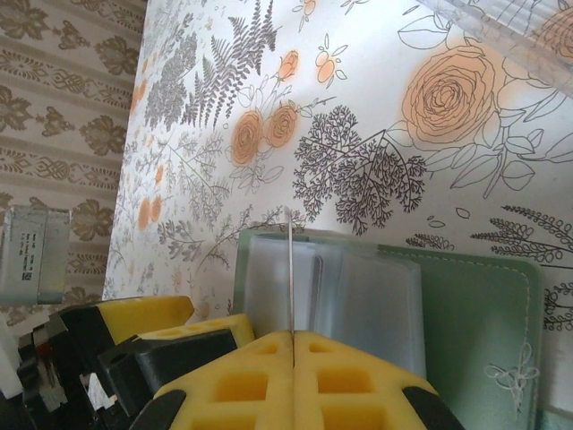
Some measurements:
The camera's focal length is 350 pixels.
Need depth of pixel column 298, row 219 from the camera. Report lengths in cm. 19.1 cm
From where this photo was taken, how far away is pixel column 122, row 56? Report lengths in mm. 597 mm
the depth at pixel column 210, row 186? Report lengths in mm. 280 mm
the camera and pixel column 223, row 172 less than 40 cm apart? Yes
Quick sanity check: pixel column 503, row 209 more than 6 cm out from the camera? Yes
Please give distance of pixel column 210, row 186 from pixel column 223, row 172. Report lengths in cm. 2.1 cm
